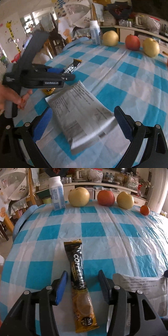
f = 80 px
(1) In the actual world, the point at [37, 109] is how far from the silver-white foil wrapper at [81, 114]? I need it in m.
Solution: 0.13 m.
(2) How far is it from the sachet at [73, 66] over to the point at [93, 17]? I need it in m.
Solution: 1.26 m.
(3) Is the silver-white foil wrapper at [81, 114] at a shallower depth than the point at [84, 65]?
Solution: Yes.
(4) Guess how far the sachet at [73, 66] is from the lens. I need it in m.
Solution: 0.25 m.
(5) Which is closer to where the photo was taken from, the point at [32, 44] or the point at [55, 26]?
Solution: The point at [32, 44].
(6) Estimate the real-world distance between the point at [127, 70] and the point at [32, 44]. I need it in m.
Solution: 0.24 m.
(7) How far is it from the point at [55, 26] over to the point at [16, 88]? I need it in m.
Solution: 1.37 m.
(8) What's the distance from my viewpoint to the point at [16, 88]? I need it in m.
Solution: 0.10 m.
